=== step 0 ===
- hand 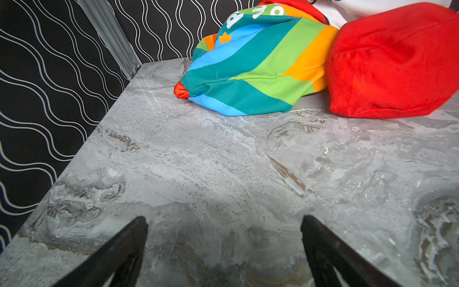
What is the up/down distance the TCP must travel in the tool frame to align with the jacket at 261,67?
Approximately 66 mm up.
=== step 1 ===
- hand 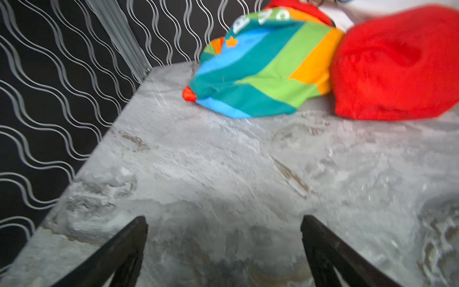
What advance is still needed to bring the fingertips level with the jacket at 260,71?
Roughly 182 mm ahead of the tips.
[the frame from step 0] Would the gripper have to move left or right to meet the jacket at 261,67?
Right.
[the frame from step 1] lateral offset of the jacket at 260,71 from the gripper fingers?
That's 53 mm to the right.
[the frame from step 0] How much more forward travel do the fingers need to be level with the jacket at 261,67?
About 179 mm along the axis.
